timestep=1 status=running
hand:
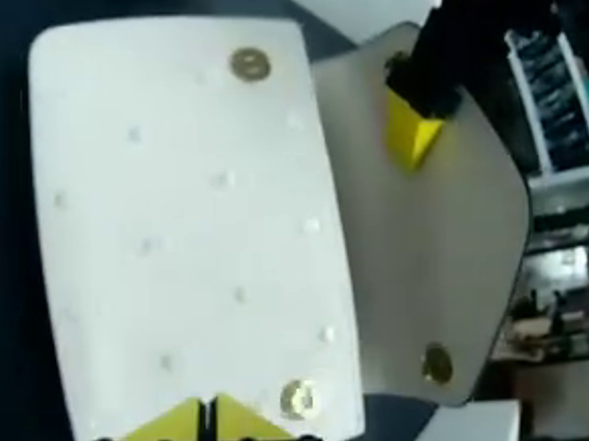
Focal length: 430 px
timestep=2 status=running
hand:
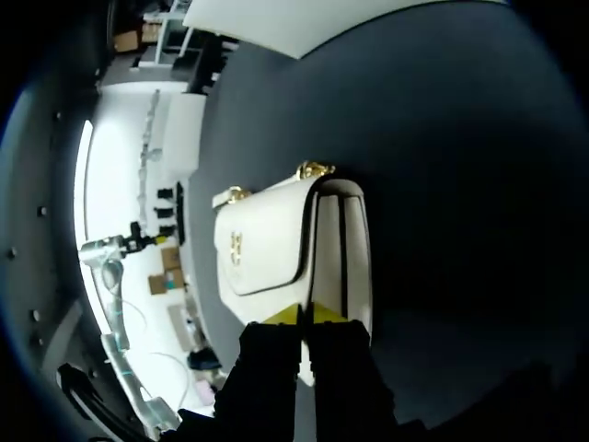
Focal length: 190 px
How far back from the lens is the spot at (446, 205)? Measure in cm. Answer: 9.2 cm
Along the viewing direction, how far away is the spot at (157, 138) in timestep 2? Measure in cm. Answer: 225.9 cm
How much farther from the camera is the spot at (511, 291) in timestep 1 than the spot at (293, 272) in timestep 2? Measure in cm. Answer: 5.1 cm
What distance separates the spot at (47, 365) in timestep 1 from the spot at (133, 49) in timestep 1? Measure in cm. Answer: 15.5 cm
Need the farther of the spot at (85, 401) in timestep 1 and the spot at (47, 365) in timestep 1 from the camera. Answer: The spot at (47, 365) in timestep 1
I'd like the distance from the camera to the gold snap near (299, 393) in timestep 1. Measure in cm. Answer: 17.1 cm
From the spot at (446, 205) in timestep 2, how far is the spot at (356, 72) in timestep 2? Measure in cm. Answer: 12.8 cm
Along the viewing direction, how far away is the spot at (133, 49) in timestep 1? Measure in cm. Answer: 16.9 cm
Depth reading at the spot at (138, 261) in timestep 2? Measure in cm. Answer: 212.8 cm
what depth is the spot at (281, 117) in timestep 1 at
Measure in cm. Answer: 19.2 cm
